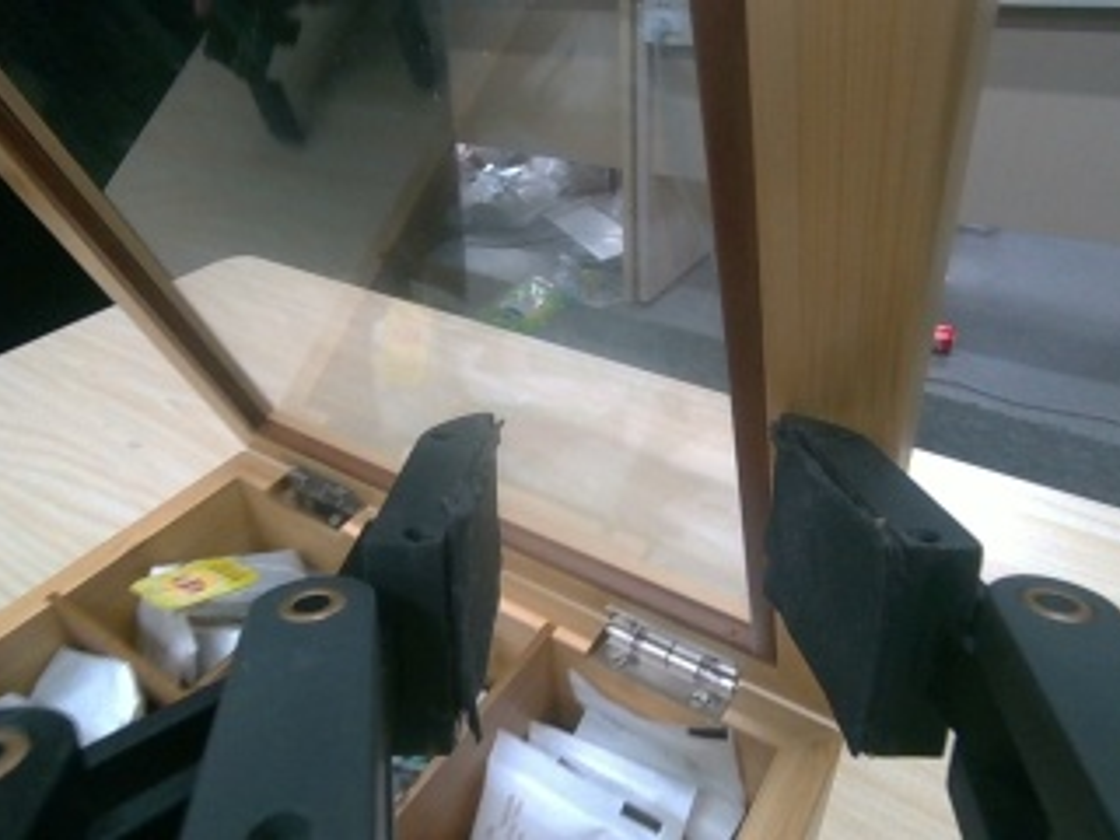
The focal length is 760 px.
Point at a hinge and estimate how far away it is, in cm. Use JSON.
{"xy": [635, 649], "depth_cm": 20.6}
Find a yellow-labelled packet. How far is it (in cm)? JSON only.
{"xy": [218, 575], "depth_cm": 24.8}
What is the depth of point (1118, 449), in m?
1.309
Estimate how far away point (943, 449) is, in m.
1.334
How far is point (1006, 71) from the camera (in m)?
1.214
